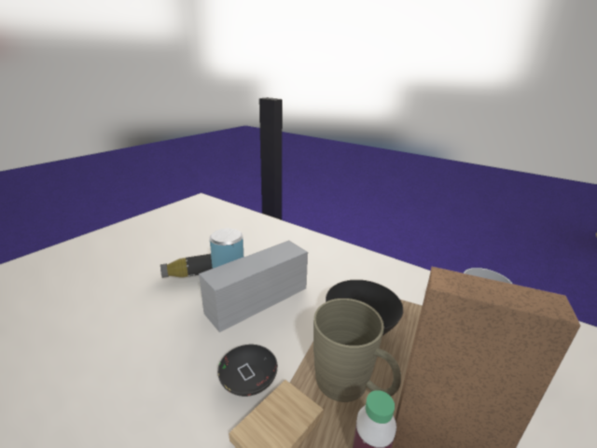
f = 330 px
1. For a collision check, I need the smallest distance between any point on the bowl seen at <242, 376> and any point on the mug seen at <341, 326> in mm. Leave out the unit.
55
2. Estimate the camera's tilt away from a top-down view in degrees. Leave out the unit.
64
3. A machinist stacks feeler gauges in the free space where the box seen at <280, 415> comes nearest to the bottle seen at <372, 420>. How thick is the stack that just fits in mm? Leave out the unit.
53
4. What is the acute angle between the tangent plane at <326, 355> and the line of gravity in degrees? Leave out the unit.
2
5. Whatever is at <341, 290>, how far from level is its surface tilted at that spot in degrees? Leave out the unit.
66
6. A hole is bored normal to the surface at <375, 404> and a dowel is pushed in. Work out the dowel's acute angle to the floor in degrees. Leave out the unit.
90
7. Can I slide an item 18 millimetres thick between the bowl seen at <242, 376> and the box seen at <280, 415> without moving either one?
no
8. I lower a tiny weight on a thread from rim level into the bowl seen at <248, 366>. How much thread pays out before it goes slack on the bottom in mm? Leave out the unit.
23
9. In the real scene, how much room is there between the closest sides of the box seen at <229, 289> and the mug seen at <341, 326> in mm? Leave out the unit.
154
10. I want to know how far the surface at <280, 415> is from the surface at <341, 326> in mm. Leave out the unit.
155
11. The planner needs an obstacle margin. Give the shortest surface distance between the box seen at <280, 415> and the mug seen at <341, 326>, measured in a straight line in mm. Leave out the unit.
26
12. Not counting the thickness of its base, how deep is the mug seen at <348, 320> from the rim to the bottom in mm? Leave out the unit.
112
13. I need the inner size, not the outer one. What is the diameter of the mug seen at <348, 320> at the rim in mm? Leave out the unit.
90
